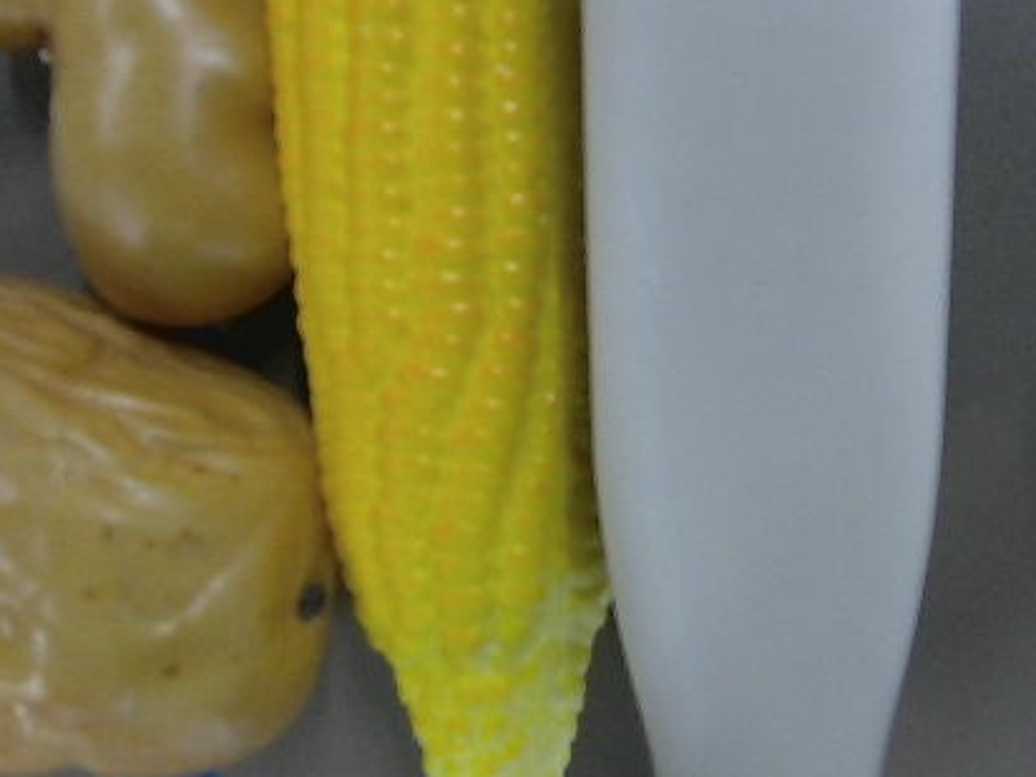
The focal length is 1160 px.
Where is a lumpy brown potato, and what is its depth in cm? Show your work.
Position in the image: (89, 562)
Endpoints: (90, 300), (90, 770)
Size in pixels = 770 - 300 = 470 px
Physical size: about 6.0 cm
Distance = focal length * physical size / size in pixels = 1160 * 6.0 / 470 = 14.8 cm
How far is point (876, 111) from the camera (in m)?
0.107
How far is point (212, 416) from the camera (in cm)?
14.8
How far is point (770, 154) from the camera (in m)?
0.108
